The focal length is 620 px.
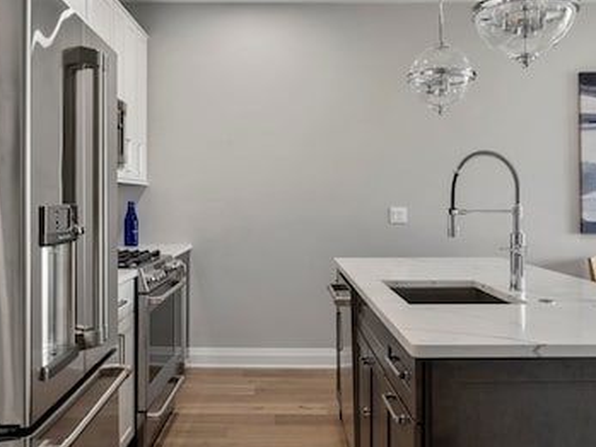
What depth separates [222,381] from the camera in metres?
4.16

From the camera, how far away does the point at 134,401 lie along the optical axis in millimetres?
2814

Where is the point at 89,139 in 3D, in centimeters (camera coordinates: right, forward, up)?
(-59, 171, 24)

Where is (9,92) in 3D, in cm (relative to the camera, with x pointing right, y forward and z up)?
(-65, 135, 29)

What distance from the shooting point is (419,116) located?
14.8 feet

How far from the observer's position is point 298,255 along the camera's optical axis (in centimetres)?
453

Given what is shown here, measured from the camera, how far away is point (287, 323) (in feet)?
14.9

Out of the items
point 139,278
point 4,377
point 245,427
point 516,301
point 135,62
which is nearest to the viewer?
point 4,377

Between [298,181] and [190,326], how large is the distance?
133 cm

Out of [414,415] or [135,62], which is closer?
[414,415]

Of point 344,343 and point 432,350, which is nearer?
point 432,350

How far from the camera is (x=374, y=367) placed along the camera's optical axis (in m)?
2.06

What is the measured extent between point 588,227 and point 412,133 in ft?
4.75

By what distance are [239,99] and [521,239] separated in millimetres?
2674

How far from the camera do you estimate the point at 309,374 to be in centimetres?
436

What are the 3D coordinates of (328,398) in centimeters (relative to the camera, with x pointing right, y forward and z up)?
(18, 382, -107)

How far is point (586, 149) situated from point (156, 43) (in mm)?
3228

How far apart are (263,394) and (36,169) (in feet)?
9.03

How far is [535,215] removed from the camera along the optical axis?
4.60 m

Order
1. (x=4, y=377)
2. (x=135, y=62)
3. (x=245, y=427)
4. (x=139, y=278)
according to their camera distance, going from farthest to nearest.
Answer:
(x=135, y=62) → (x=245, y=427) → (x=139, y=278) → (x=4, y=377)

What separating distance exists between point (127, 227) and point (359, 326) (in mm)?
2085

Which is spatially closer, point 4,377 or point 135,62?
point 4,377

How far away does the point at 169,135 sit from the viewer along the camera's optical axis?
4439 mm
